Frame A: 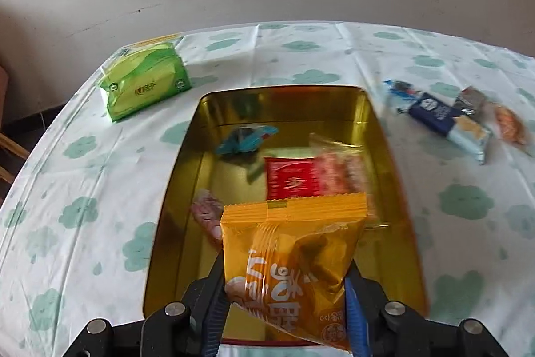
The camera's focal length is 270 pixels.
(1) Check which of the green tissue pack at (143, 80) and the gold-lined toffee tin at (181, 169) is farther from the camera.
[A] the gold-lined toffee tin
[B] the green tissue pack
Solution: [B]
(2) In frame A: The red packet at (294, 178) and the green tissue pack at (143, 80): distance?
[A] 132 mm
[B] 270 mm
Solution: [B]
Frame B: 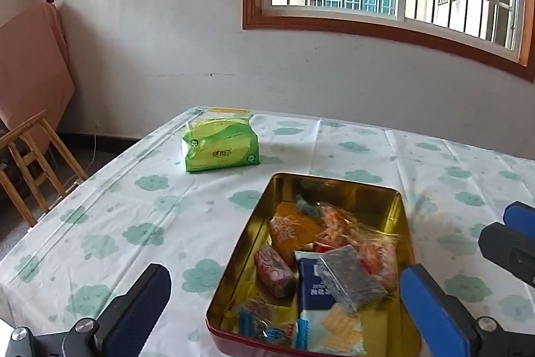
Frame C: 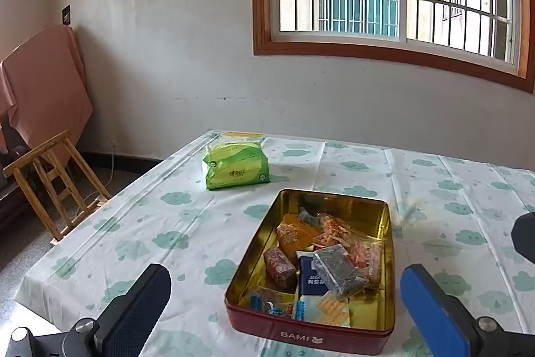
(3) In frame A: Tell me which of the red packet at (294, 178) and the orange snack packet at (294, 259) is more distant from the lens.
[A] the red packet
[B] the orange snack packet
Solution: [A]
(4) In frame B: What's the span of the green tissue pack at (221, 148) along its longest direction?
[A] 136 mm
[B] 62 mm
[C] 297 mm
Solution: [A]
